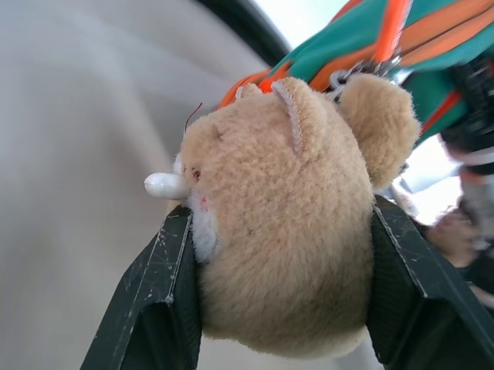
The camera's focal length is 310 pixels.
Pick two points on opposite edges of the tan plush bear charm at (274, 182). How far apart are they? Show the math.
Physical size ~ 6.9 cm
Edge pixels: (232, 339), (302, 81)
Size in pixels = sqrt((302 - 232)**2 + (339 - 81)**2) = 267 px
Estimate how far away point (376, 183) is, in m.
0.088
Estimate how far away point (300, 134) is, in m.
0.073
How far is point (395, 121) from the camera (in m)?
0.085
